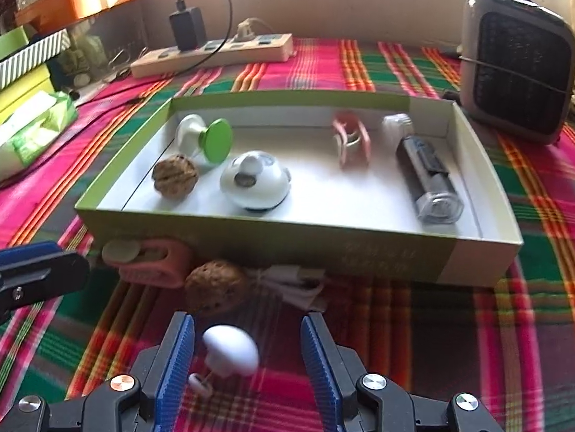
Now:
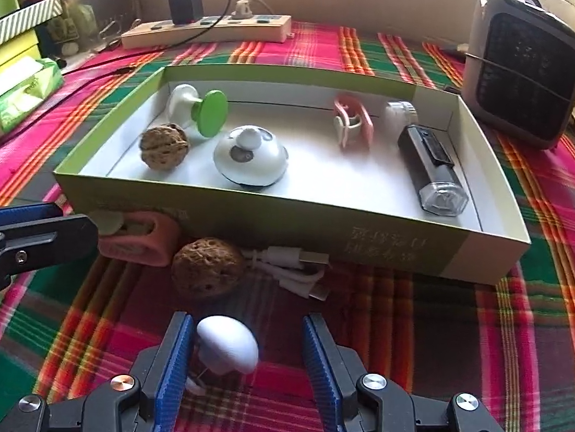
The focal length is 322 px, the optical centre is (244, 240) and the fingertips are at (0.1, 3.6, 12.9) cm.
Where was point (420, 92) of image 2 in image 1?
[416, 102]
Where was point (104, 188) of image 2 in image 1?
[120, 219]
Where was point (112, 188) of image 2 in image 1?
[128, 219]
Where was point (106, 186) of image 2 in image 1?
[122, 218]
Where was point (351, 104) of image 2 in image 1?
[350, 121]
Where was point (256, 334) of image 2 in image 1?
[259, 342]
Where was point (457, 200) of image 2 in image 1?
[453, 207]
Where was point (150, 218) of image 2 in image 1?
[163, 244]
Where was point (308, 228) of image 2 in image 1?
[307, 247]
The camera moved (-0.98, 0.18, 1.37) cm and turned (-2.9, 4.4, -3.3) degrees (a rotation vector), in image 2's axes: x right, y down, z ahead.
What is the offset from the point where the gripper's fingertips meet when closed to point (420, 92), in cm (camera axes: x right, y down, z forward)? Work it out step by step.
Match in image 1: (416, 102)
Lens distortion: too large to triangulate
Depth ≈ 19.2 cm
Right of the camera ≈ 13.0 cm
Down from the camera ≈ -10.9 cm
From the fingertips = (right, down, depth) - fingertips = (13.0, -10.9, 19.2) - (0.1, 3.6, 12.9) = (12.9, -14.5, 6.3) cm
If I closed now, would that point be between the fingertips? no
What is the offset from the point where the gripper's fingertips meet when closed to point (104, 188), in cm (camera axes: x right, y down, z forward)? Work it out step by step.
Match in image 1: (120, 219)
Lens distortion: too large to triangulate
Depth ≈ 14.4 cm
Right of the camera ≈ -6.8 cm
Down from the camera ≈ -2.5 cm
From the fingertips = (right, down, depth) - fingertips = (-6.8, -2.5, 14.4) - (0.1, 3.6, 12.9) = (-6.9, -6.1, 1.5) cm
If I closed now, would that point be between the fingertips? no
